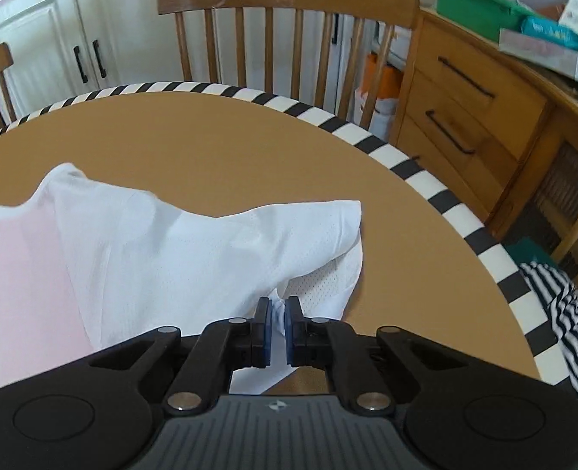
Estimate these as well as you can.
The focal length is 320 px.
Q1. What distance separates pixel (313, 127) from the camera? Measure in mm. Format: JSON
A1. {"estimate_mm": 277}

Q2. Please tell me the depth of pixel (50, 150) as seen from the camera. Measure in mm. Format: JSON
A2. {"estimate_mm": 265}

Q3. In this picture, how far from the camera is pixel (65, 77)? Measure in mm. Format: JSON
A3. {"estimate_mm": 763}

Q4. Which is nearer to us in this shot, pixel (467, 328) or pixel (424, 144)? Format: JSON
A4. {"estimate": "pixel (467, 328)"}

